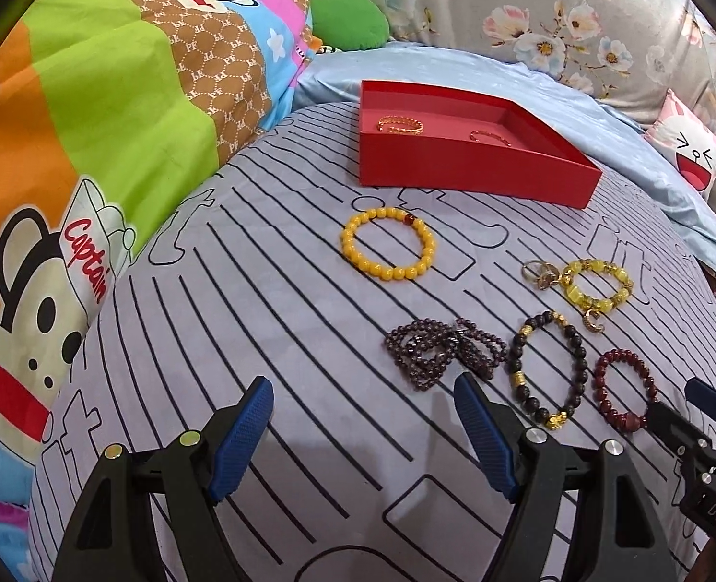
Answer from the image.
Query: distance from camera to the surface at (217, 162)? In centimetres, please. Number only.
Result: 27.4
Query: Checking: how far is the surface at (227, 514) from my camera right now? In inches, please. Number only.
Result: 3.6
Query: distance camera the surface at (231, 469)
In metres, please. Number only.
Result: 0.061
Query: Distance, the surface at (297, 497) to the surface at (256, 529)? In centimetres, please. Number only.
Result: 2.5
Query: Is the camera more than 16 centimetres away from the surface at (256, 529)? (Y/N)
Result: N.
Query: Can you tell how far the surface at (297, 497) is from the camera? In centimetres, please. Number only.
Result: 10.1
